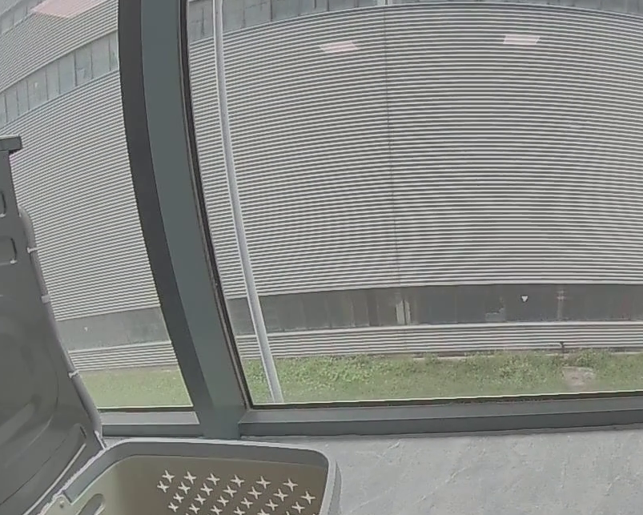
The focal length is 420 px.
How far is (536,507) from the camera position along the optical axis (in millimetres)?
655

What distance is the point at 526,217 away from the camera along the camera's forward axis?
2.978 ft

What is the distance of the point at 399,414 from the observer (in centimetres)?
103.5

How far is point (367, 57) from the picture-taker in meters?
0.948

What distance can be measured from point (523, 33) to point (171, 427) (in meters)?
1.380

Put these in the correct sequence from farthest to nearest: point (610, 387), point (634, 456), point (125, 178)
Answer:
point (125, 178) > point (610, 387) > point (634, 456)

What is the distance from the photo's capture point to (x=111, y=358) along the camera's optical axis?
4.351ft

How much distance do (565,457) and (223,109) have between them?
117.6 cm

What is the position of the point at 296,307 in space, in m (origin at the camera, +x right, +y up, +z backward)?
(-0.066, -0.128, -1.121)

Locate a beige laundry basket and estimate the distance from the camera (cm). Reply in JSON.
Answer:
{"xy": [221, 504], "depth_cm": 54.8}

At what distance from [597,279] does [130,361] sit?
136.7 cm

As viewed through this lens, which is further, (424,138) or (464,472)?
(424,138)

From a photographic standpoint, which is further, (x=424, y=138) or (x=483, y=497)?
(x=424, y=138)

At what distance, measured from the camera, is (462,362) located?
102.3 cm

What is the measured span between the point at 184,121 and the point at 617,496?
1320mm

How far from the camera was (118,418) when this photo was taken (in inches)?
52.27

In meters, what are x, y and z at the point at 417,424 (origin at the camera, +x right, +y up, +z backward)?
(0.233, -0.424, -1.002)

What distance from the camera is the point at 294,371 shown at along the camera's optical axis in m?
1.166
